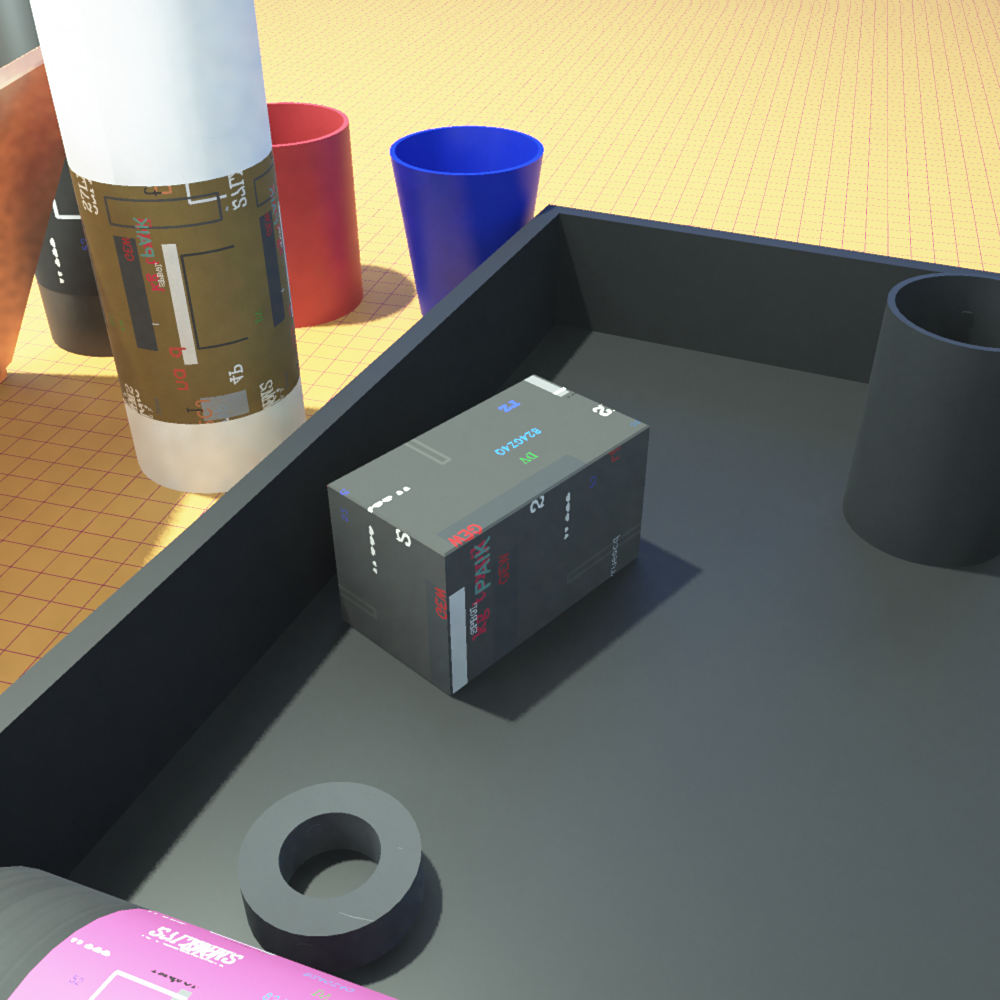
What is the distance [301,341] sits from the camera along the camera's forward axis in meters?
0.67

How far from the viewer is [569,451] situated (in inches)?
17.21

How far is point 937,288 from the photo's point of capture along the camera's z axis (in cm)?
48.7

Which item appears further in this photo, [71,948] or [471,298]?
[471,298]

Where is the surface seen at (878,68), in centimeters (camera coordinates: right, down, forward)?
(41.3, -47.1, 119.4)

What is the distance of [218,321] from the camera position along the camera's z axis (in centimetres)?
49.2

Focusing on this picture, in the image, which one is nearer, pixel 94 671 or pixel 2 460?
pixel 94 671

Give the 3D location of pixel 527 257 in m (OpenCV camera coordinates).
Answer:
(0.015, -0.136, 0.612)

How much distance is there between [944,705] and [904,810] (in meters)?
0.06

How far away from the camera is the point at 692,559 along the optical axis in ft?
1.62

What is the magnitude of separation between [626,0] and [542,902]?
1405mm

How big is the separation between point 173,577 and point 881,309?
0.41 meters

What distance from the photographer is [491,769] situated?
39.5cm

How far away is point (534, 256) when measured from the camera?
0.62 metres

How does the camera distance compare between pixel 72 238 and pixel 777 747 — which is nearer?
pixel 777 747

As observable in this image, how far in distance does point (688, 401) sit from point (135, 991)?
1.467 feet

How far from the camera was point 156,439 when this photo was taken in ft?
1.74
